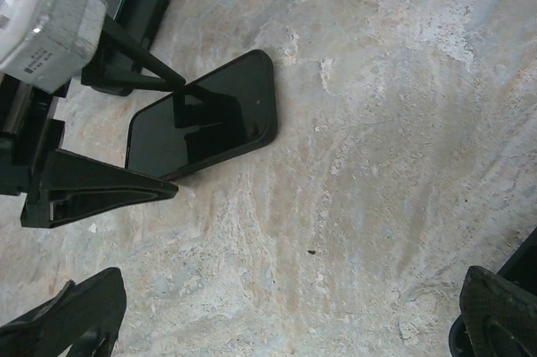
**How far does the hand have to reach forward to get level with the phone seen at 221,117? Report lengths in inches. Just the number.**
6.4

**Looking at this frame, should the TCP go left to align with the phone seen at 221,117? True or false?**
true

